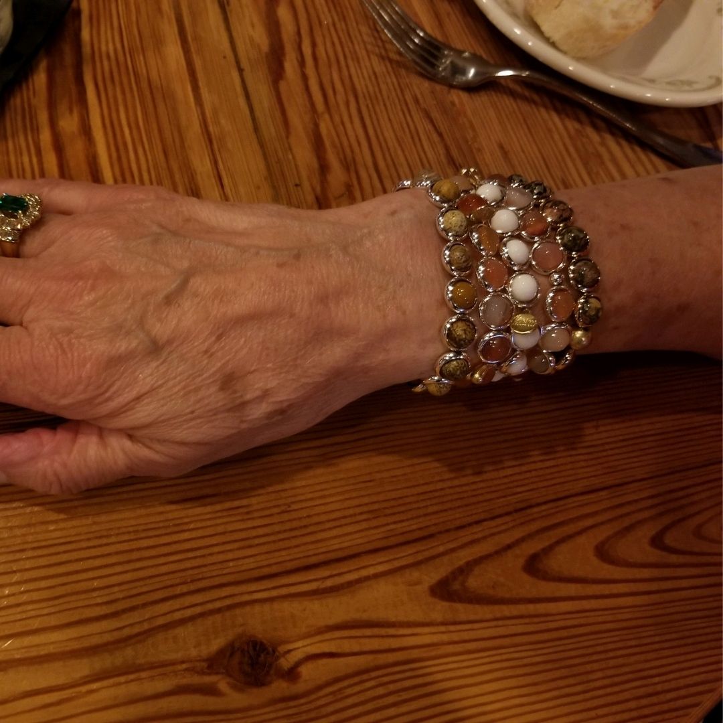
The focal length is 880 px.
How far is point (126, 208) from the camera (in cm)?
29.4
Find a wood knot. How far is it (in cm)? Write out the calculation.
Location: (247, 661)
Endpoints: (211, 659), (277, 663)
Size in the image = √((277 − 211)² + (663 − 659)²) = 66 px
Actual size ≈ 2.0 cm
Distance from the camera = focal length × actual size / size in the image = 880 × 2.0 / 66 = 26.7 cm
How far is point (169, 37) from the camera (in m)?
0.353
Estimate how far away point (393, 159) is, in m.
0.363
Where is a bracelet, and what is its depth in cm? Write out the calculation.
Location: (507, 279)
Endpoints: (495, 175), (518, 377)
Size in the image = √((518 − 495)² + (377 − 175)²) = 203 px
Actual size ≈ 7.1 cm
Distance from the camera = focal length × actual size / size in the image = 880 × 7.1 / 203 = 30.8 cm
